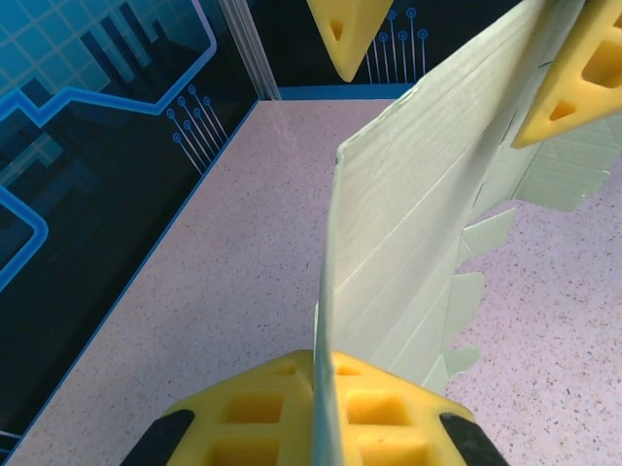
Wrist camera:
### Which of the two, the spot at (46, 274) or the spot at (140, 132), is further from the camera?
The spot at (140, 132) is deeper.

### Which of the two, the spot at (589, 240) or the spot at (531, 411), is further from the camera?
The spot at (589, 240) is deeper.

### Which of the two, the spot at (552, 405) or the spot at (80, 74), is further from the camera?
The spot at (80, 74) is deeper.

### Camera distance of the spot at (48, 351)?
It's 21.0 in away.

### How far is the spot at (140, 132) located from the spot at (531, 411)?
Approximately 25.8 in.

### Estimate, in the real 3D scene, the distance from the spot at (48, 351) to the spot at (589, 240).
Approximately 28.8 in.

